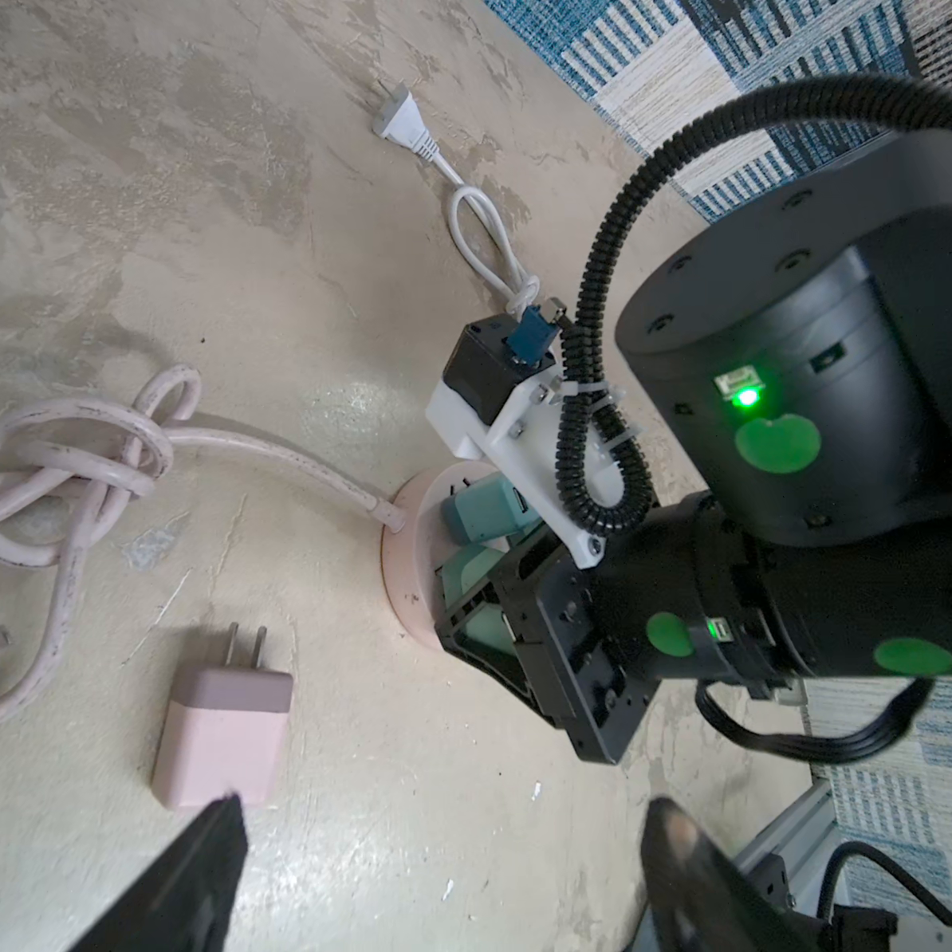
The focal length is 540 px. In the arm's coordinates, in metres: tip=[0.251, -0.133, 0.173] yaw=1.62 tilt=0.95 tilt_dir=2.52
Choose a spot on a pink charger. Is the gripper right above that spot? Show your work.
Pink charger: at (228, 709)
Spot straight below the gripper: (184, 679)
Offset right in the picture ≈ 0.014 m
Offset up in the picture ≈ -0.011 m
Picture right, in the arm's axes = (cos(yaw), sin(yaw)) = (cos(1.62), sin(1.62)) = (-0.049, 0.999)
Picture up, in the arm's axes = (-sin(yaw), cos(yaw)) = (-0.999, -0.049)
Move = offset right × picture right + offset up × picture up = 0.014 × (-0.049, 0.999) + (-0.011) × (-0.999, -0.049) = (0.010, 0.015) m
Target = tip + move = (0.251, -0.133) + (0.010, 0.015) = (0.261, -0.118) m
Distance to move = √(0.010² + 0.015²) = 0.018 m
Lined up (within 0.02 m)? 0.018 < 0.02, so yes
